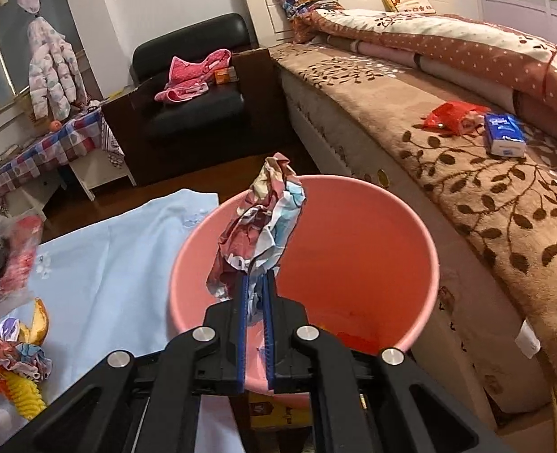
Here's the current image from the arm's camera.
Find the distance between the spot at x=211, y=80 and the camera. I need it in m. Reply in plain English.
The spot at x=211, y=80 sits 1.410 metres from the camera.
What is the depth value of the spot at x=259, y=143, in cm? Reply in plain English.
From where the picture was taken, the spot at x=259, y=143 is about 138.5 centimetres away.
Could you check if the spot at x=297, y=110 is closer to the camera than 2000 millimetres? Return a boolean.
true
